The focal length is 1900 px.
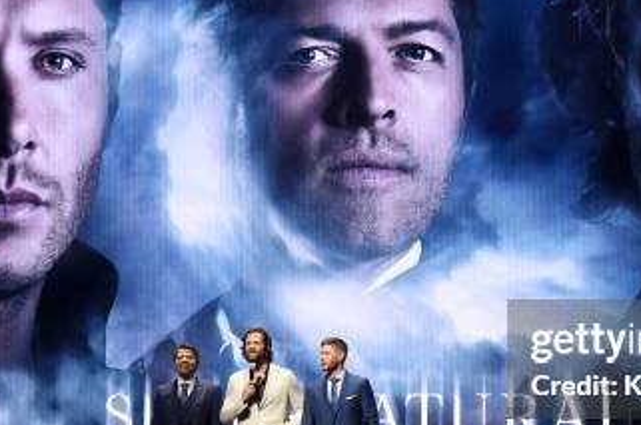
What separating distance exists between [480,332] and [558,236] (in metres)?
0.70

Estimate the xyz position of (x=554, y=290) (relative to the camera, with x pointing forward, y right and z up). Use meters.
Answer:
(10.50, 1.30, -0.43)

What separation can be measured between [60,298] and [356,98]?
217cm

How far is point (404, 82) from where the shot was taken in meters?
10.8

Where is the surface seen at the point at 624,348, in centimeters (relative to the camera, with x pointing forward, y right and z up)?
(1038, 167, -75)

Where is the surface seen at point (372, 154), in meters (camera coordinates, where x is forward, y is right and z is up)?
(10.81, 0.30, 0.33)

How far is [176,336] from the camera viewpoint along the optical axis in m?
11.1

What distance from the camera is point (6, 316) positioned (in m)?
11.4

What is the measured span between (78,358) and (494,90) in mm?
2921

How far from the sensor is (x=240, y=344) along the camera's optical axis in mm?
10953

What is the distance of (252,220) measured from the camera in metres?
11.0

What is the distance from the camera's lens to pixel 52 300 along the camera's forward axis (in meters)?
11.4

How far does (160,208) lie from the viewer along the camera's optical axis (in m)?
11.2

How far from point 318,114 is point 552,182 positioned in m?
1.40

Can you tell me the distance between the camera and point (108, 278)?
11.3m

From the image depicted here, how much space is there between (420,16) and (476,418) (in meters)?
2.29

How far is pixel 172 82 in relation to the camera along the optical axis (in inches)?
442

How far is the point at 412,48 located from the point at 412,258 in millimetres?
1192
